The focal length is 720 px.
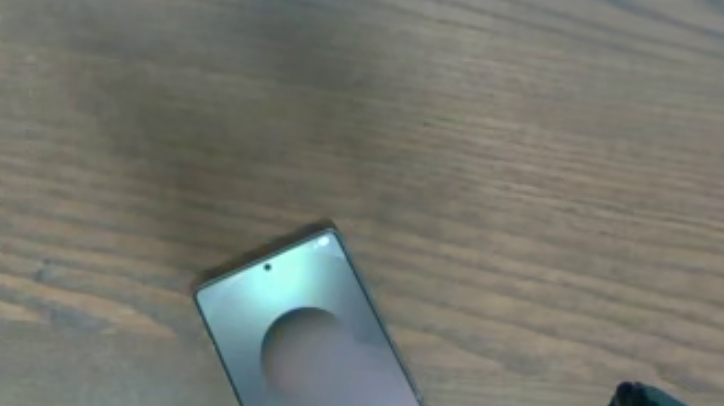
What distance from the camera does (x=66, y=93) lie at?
0.358 m

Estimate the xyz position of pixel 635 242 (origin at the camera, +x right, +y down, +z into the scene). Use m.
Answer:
(0.144, 0.021, 0.399)

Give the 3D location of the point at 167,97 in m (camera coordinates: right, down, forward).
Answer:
(-0.104, -0.056, 0.369)

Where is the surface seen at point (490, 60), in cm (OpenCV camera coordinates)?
(7.2, -8.2, 41.7)

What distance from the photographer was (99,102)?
36.1 cm

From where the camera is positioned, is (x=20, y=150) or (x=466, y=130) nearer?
(x=20, y=150)

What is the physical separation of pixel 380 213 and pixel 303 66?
92mm

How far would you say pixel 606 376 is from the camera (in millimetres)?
372

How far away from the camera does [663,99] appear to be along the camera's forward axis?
0.432 meters

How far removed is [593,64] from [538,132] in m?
0.060

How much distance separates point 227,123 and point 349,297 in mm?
112

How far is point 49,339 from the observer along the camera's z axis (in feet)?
1.053

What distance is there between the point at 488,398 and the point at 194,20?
0.822 ft

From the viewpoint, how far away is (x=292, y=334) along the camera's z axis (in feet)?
1.105

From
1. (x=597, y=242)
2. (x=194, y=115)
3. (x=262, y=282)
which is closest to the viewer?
(x=262, y=282)

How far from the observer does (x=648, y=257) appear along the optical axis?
397 mm

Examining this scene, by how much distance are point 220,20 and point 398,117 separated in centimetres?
11.3

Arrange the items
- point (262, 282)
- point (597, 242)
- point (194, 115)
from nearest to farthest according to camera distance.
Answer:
point (262, 282) → point (194, 115) → point (597, 242)

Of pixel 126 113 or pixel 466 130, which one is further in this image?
pixel 466 130

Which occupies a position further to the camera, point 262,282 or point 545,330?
point 545,330

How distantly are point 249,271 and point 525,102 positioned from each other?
0.610 ft

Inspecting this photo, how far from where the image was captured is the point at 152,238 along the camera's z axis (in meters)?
0.345

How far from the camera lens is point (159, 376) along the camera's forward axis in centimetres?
32.7
